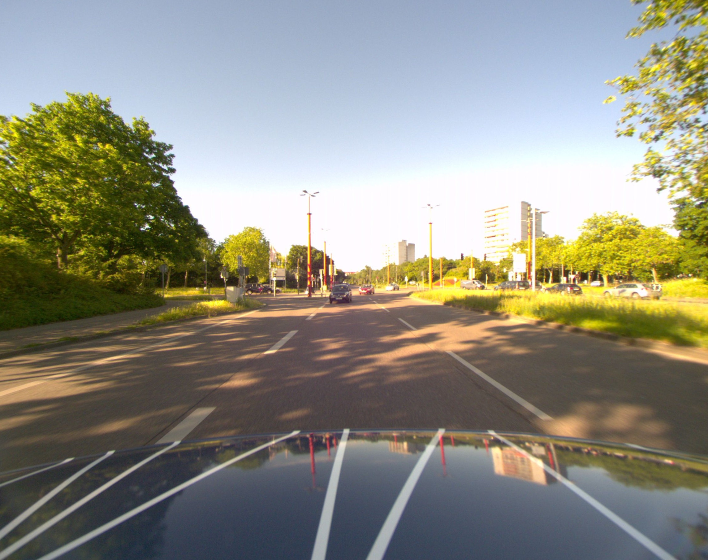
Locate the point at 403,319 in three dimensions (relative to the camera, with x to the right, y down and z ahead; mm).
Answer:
(2157, 1744, 12352)

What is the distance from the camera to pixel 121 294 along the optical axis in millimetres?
16837

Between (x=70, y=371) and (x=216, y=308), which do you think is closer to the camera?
(x=70, y=371)

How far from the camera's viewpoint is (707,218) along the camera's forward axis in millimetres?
27212

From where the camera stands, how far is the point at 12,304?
10.3 meters

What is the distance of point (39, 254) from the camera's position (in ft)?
63.1

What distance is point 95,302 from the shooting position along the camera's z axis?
13.9m

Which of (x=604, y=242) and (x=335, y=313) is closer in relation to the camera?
(x=335, y=313)

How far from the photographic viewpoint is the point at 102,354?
288 inches

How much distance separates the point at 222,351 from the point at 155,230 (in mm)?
16696

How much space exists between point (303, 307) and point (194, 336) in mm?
10394

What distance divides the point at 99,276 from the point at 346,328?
14842mm

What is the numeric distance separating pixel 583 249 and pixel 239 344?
243 feet

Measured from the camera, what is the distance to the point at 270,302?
2672 cm

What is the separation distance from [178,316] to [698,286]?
153ft

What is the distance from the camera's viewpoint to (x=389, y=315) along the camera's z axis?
14.0m

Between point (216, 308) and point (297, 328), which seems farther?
point (216, 308)

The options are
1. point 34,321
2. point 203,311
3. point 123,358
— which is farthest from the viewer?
point 203,311

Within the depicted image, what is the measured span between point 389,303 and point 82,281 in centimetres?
1833

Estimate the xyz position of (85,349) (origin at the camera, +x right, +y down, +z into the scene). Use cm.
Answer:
(-794, 205, 803)

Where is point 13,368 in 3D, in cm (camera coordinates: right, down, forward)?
(-784, 203, 621)

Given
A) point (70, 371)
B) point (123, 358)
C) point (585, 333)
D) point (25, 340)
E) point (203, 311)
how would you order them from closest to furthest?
point (70, 371), point (123, 358), point (585, 333), point (25, 340), point (203, 311)

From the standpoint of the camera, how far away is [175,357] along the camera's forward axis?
22.4 feet
